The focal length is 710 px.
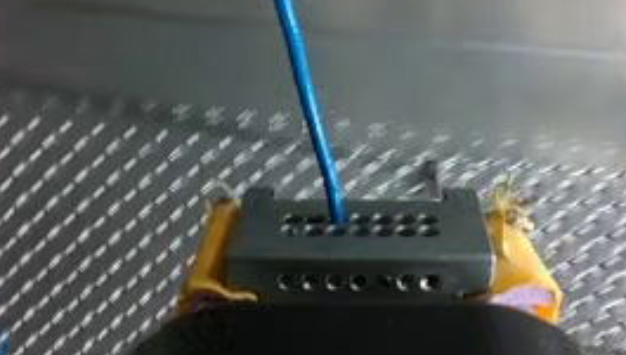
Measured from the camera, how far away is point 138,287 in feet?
1.659

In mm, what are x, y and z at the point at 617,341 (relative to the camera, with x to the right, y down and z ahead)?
(207, 112, 469)

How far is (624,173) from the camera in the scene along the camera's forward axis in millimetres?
436

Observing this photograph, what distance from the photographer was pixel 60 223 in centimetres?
50.0

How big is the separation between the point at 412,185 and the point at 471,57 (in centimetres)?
8.9

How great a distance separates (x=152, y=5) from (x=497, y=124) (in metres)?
0.225

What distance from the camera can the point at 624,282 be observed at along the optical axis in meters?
0.456

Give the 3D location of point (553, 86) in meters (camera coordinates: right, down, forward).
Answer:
(0.147, -0.056, 0.428)

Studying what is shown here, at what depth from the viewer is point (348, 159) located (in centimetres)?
46.0

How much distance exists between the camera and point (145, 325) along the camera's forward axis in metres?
0.514

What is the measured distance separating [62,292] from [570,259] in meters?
0.352

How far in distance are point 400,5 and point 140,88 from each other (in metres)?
0.173

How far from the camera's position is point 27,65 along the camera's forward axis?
0.471 m

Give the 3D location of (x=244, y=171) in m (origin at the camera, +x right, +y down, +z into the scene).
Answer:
(-0.045, -0.004, 0.472)

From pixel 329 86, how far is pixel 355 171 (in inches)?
2.26

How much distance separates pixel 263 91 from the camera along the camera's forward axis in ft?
1.493

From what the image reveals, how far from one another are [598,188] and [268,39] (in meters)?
0.228

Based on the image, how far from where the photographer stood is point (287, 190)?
472 mm
